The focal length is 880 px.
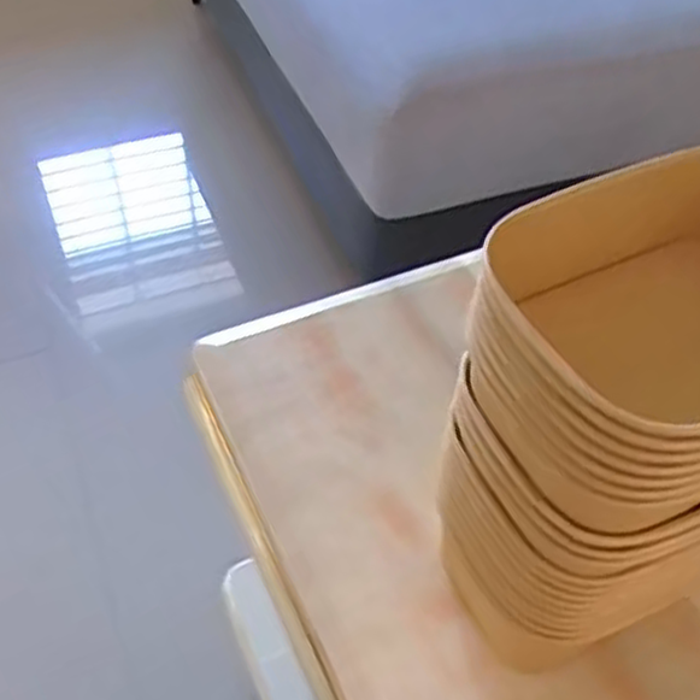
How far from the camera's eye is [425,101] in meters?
0.833

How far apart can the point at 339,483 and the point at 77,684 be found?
0.578 meters

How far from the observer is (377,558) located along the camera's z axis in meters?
0.501

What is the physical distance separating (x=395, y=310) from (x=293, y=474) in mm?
147

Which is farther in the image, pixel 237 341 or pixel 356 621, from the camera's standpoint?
pixel 237 341

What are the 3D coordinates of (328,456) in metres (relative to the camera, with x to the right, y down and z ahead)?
(-0.012, 0.063, 0.541)

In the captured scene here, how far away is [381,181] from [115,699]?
0.594 m

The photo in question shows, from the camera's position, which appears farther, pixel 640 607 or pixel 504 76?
pixel 504 76

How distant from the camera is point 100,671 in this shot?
961 millimetres

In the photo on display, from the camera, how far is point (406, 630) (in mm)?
472

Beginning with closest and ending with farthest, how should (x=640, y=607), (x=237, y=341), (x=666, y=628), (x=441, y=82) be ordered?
(x=640, y=607) < (x=666, y=628) < (x=237, y=341) < (x=441, y=82)

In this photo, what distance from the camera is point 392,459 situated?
54.3cm

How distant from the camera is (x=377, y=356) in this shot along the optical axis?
594 millimetres

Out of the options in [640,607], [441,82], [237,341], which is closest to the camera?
[640,607]

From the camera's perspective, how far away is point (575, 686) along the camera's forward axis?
45.7 centimetres

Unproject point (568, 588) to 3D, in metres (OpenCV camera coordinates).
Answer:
(0.092, 0.100, 0.374)

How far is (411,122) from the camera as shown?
2.769ft

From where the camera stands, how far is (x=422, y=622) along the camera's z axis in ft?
1.557

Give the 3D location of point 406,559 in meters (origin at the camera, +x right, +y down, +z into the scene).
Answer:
(0.032, 0.116, 0.499)

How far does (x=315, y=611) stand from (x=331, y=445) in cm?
10.4

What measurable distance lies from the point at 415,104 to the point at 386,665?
0.545 meters

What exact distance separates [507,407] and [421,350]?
25.9 centimetres

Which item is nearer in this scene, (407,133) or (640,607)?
(640,607)
